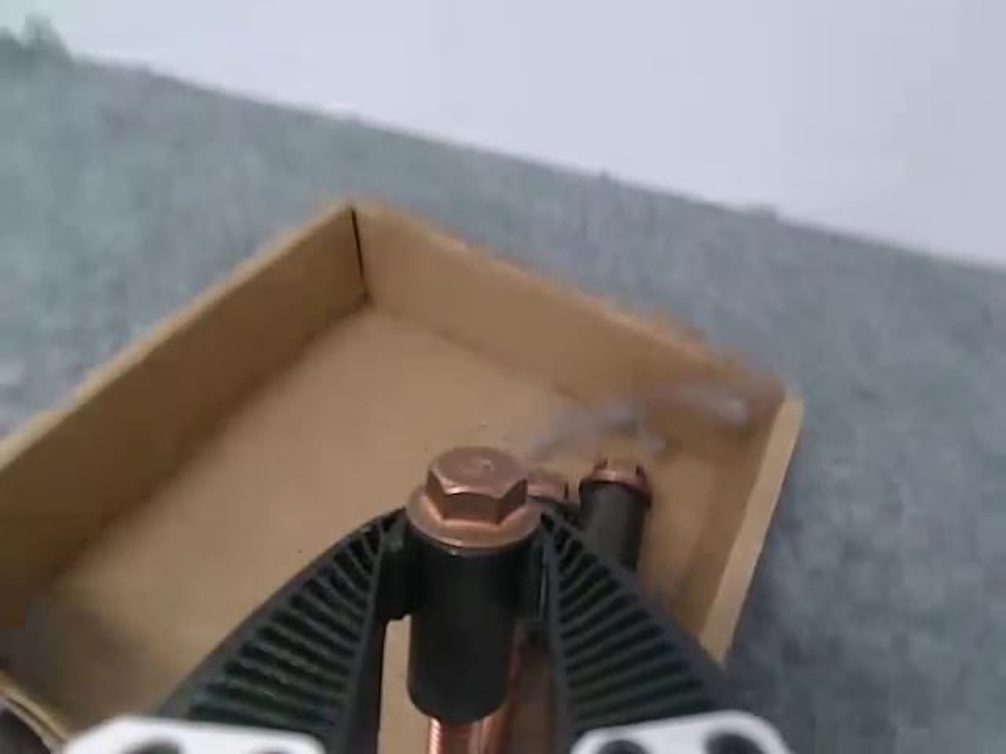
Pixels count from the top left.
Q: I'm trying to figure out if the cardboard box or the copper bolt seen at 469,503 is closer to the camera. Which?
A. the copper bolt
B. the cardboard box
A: A. the copper bolt
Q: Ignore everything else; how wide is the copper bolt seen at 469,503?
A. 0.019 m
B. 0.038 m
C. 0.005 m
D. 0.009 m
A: A. 0.019 m
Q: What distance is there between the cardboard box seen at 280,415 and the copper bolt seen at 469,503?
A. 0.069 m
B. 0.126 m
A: B. 0.126 m
